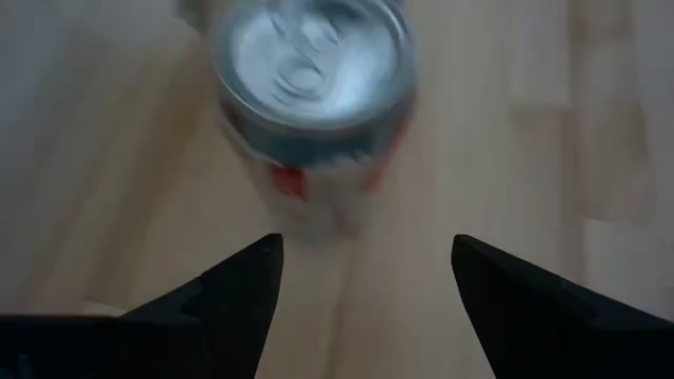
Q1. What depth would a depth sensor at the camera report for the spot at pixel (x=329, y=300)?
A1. 18.4 centimeters.

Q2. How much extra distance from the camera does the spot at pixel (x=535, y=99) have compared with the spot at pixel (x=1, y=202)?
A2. 3.9 centimeters.

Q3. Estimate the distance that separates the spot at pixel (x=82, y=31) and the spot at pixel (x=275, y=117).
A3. 22.5 centimeters.

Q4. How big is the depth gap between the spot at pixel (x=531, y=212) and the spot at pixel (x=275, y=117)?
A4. 9.6 centimeters.

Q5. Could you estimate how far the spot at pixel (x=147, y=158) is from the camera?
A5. 20.7 centimeters.

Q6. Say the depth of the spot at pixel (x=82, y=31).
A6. 23.8 centimeters.

